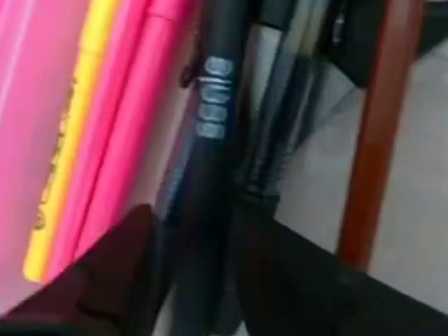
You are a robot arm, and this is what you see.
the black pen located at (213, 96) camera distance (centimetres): 10
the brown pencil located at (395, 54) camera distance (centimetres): 9
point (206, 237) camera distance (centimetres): 10
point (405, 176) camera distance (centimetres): 11
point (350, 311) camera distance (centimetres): 6
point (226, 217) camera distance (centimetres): 11
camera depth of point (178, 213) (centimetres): 10
